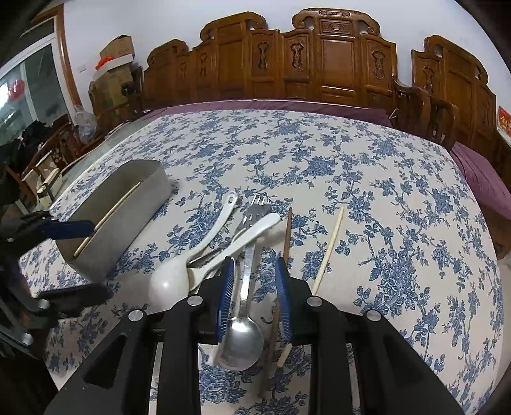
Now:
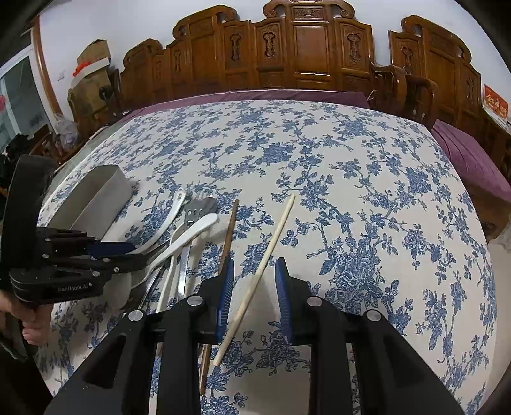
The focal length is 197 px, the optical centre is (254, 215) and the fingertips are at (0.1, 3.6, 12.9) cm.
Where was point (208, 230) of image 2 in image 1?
[264, 236]
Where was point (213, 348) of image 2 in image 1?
[276, 350]
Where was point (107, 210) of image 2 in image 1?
[144, 206]
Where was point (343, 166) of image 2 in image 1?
[381, 184]
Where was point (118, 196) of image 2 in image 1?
[158, 193]
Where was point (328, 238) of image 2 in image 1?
[374, 249]
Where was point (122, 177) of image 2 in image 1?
[163, 173]
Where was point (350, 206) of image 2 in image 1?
[390, 221]
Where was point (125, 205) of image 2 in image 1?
[164, 203]
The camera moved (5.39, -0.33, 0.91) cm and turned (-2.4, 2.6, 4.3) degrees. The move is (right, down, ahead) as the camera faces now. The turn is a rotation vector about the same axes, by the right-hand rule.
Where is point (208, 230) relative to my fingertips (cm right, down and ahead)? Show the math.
In image 1: (264, 236)
Lens distortion: small
Without the rotation = (264, 236) rotated by (2.4, -2.6, -4.3) degrees = (256, 227)
Shift in x = 256 - 208 = 48 px
Pixels from centre = 256 - 254 = 2 px
Depth = (focal length × move right - pixels from centre × move ahead) / shift = (197 × 5.39 - 2 × 0.91) / 48 = (1061.83 - 1.82) / 48 = 1060.01 / 48 = 22.1 cm
Right of the camera ≈ -5.3 cm
Down from the camera ≈ 1.8 cm
From the fingertips = (right, down, depth) - fingertips = (-5.3, 1.8, 22.1) - (0.1, 3.6, 12.9) = (-5.4, -1.8, 9.2) cm
Between the fingers? no
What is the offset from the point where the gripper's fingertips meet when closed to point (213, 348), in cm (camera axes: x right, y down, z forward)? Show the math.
In image 1: (276, 350)
Lens distortion: too large to triangulate
Depth by eye ≈ 13.2 cm
Right of the camera ≈ -3.3 cm
Down from the camera ≈ 10.9 cm
From the fingertips = (right, down, depth) - fingertips = (-3.3, 10.9, 13.2) - (0.1, 3.6, 12.9) = (-3.4, 7.3, 0.3) cm
Between the fingers? no
